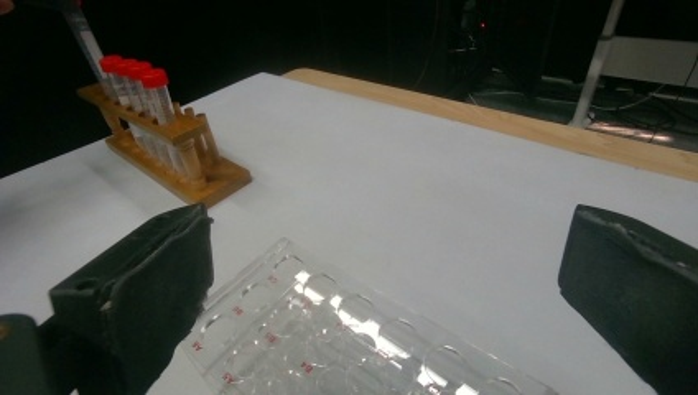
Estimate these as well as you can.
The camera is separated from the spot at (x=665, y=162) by 38.8 cm.
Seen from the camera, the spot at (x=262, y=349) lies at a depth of 16.3 cm.
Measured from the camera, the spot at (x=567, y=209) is 31.6 cm away.
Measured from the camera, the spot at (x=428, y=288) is 26.5 cm away.
